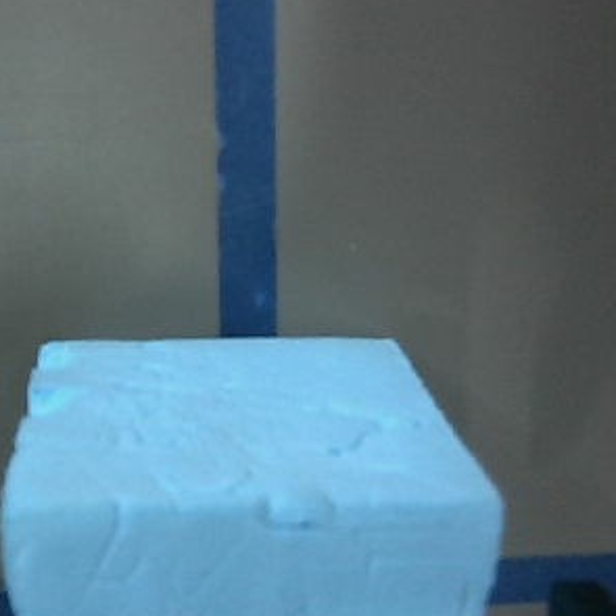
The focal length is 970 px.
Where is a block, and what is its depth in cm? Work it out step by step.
Position in the image: (251, 527)
Edge pixels: (3, 548), (498, 548)
Size in pixels = 498 − 3 = 495 px
Actual size ≈ 5.7 cm
Depth = focal length × actual size ÷ size in pixels = 970 × 5.7 ÷ 495 = 11.2 cm
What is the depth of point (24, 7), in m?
0.15
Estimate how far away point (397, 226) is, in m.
0.17
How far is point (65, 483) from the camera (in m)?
0.12
